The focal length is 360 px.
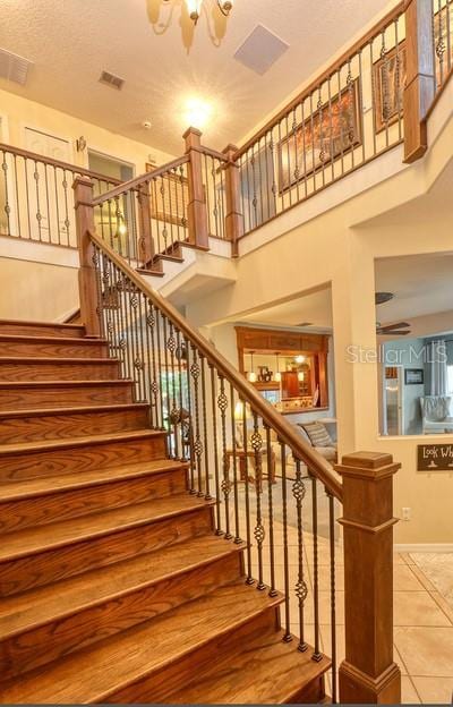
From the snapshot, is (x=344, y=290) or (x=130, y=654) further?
(x=344, y=290)

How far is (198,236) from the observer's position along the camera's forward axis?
388 centimetres

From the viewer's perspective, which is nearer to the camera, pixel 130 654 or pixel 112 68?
pixel 130 654

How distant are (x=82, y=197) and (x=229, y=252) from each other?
5.58 ft

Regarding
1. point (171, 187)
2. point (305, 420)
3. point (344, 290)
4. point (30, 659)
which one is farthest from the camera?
point (305, 420)

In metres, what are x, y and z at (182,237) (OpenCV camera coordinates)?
(-0.72, -1.90, 5.89)

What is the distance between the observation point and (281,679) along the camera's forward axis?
4.58ft

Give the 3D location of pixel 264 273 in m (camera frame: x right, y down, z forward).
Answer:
(0.41, -0.87, 3.92)

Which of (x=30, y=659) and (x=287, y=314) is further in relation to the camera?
(x=287, y=314)

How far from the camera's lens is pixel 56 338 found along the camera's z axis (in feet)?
9.29

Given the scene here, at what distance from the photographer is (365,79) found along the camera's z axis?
446 centimetres

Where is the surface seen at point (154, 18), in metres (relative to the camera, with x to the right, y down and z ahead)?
(-0.59, -2.76, 2.96)

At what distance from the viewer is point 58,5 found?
12.1 feet

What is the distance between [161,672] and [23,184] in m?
5.31

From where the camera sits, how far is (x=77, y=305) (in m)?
4.48

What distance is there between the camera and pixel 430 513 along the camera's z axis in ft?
10.4

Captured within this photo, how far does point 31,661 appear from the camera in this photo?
4.19 feet

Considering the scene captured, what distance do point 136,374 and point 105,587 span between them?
158 centimetres

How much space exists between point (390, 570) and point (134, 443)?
1.52 meters

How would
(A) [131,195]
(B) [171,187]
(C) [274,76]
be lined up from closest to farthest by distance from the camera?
1. (A) [131,195]
2. (C) [274,76]
3. (B) [171,187]

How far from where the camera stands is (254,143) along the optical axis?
3822mm

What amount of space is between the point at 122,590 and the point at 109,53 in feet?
18.0

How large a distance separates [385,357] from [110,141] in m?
7.27
